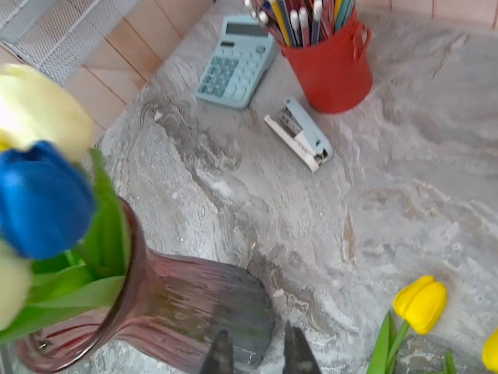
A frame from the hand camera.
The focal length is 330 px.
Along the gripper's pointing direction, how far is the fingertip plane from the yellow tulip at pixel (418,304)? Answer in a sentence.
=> Measured along the approach axis, the fingertips are short of the yellow tulip at pixel (418,304) by 0.137 m.
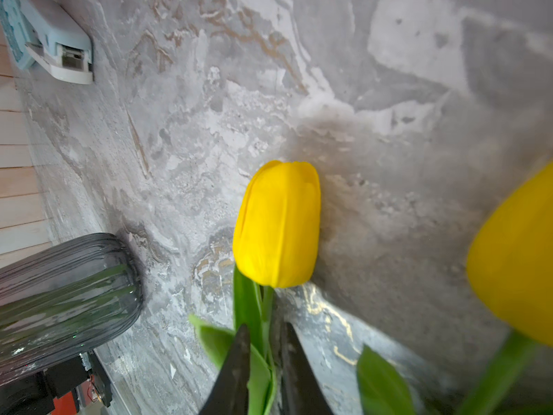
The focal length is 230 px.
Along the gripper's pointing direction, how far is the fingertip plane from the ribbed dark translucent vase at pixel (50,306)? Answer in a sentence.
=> Measured along the approach axis, the fingertips are short of the ribbed dark translucent vase at pixel (50,306) by 0.071 m.
